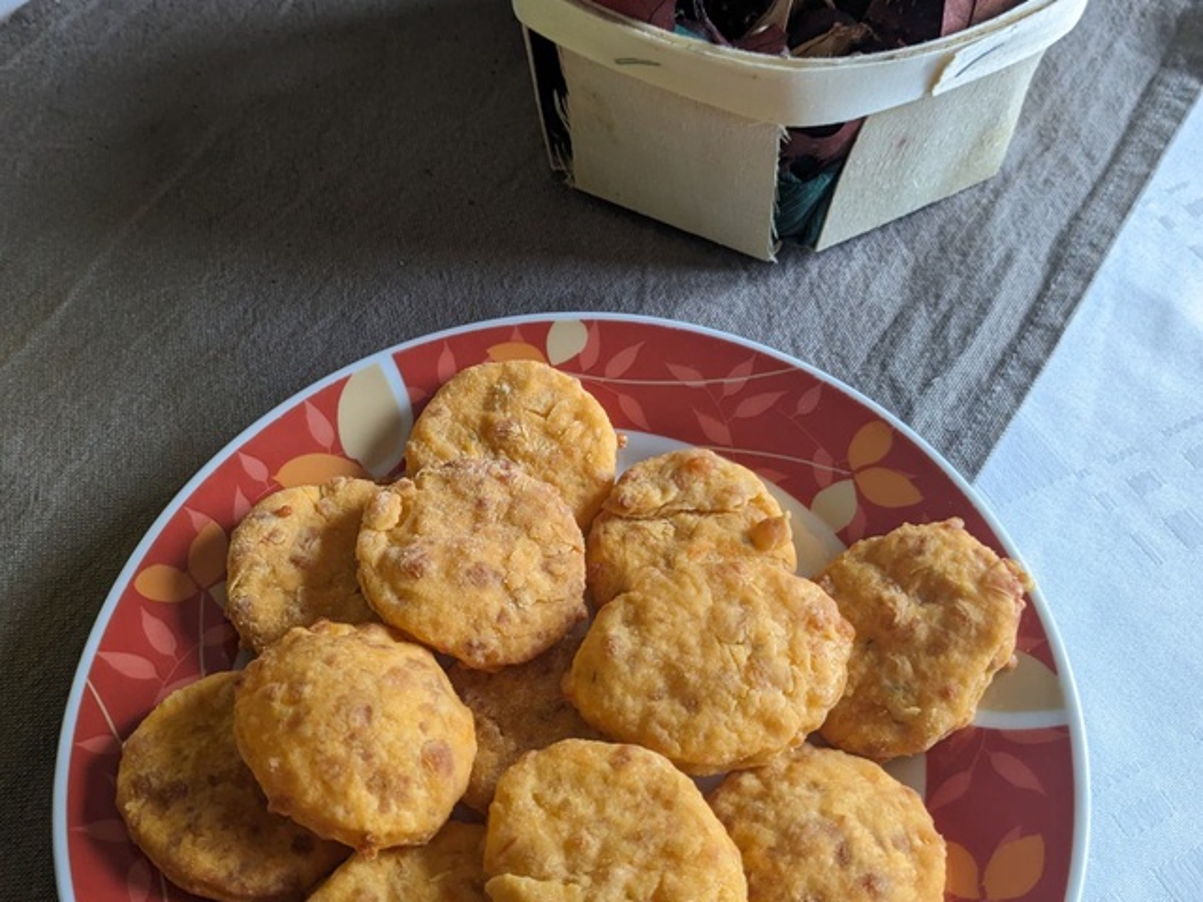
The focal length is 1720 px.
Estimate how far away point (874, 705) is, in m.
0.393
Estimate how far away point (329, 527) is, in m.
0.414
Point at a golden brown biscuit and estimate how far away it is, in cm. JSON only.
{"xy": [715, 664], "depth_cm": 38.0}
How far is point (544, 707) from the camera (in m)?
0.397
